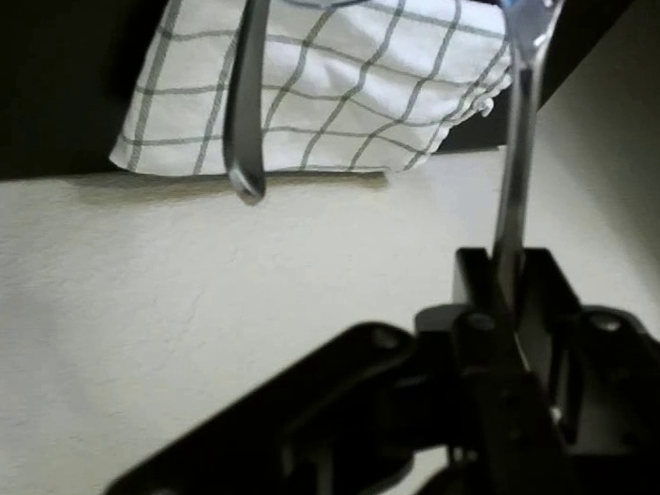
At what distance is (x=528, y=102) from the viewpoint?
146 mm

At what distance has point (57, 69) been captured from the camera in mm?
347

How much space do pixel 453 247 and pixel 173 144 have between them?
228mm

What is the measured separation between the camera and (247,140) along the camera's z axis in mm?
181

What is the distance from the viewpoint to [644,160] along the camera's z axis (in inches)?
25.38

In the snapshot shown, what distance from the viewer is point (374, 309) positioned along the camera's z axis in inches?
18.31

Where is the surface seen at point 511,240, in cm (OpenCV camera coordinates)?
(4.2, -0.2, 15.8)

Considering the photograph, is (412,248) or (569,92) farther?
(569,92)

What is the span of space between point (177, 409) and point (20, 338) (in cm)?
9.1

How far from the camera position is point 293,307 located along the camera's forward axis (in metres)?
0.445

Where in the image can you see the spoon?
(522, 89)

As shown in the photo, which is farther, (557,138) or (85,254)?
(557,138)

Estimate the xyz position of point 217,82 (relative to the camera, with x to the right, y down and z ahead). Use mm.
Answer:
(-59, -87, 364)

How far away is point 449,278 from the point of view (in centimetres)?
49.9

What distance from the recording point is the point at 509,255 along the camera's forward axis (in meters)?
0.158

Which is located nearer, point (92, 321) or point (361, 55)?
point (361, 55)

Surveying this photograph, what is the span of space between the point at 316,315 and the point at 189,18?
0.678 feet

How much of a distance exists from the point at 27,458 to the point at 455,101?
0.308 m
